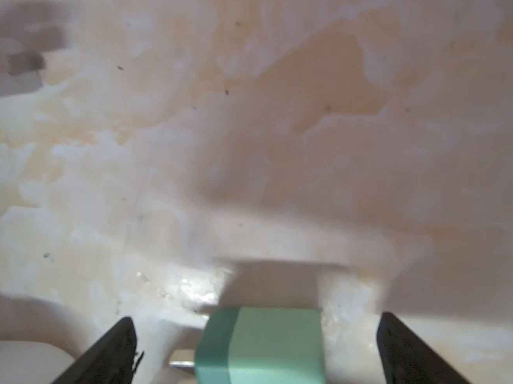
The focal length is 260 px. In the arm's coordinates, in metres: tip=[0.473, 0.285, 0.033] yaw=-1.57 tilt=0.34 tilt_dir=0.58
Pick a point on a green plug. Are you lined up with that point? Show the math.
Green plug: at (263, 360)
Where the gripper would land: (254, 320)
Error right in the picture ≈ 0.005 m
Error up in the picture ≈ -0.007 m
Picture right, in the arm's axes = (cos(yaw), sin(yaw)) = (cos(-1.57), sin(-1.57)) = (0.001, -1.000)
Picture up, in the arm's axes = (-sin(yaw), cos(yaw)) = (1.000, 0.001)
Move = error right · picture right + error up · picture up = 0.005 · (0.001, -1.000) + (-0.007) · (1.000, 0.001) = (-0.007, -0.005) m
Goal = tip + move = (0.473, 0.285) + (-0.007, -0.005) = (0.466, 0.280) m
Length of the move = √((-0.007)² + (-0.005)²) = 0.009 m
Lined up (within 0.02 m)? 0.009 < 0.02, so yes
